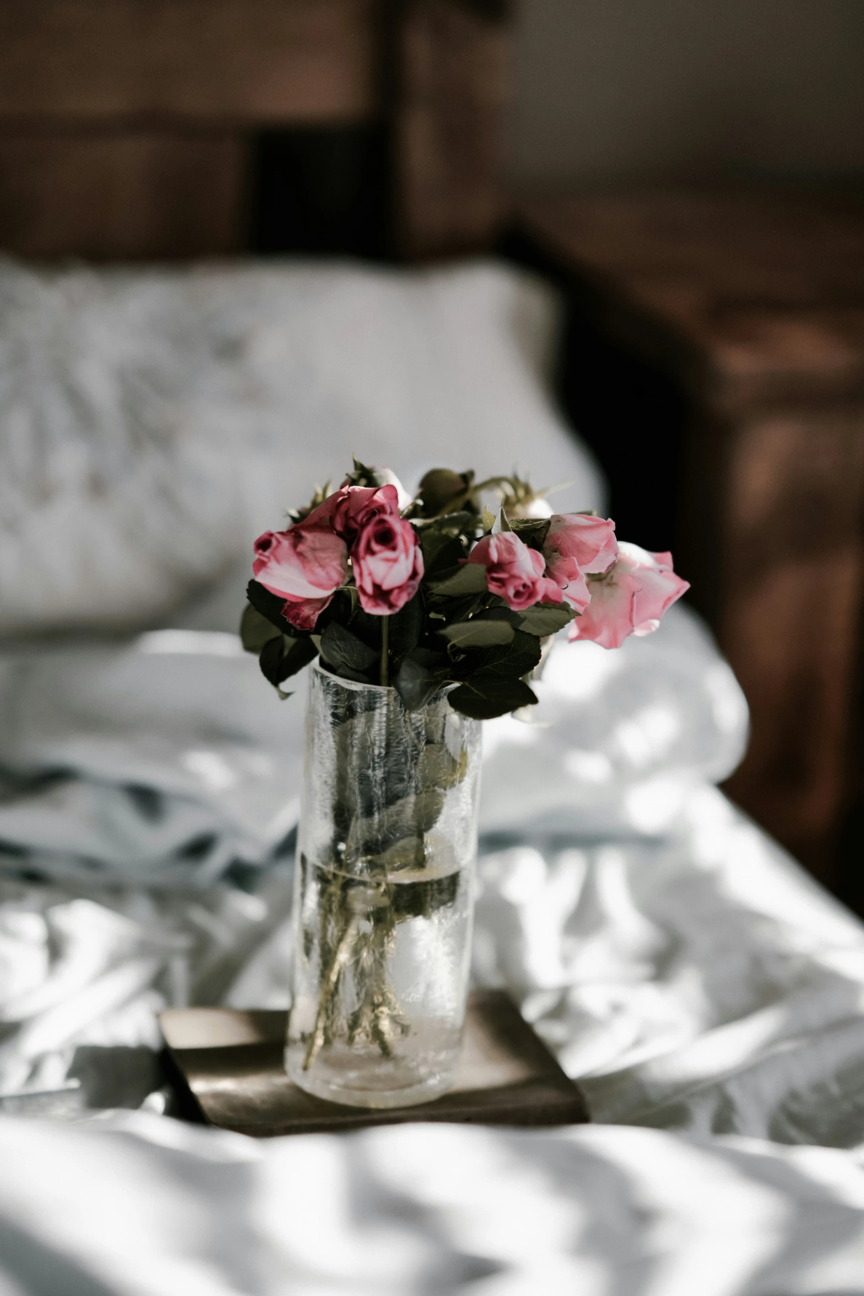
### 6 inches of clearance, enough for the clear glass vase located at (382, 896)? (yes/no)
yes

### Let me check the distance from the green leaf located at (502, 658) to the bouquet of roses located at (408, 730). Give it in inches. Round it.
2 inches

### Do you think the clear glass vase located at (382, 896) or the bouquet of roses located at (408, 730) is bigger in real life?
the bouquet of roses

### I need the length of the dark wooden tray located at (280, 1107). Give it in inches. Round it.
8 inches

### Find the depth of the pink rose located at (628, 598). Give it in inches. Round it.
41 inches

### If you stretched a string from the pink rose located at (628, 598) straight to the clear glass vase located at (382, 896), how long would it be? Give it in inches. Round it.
7 inches

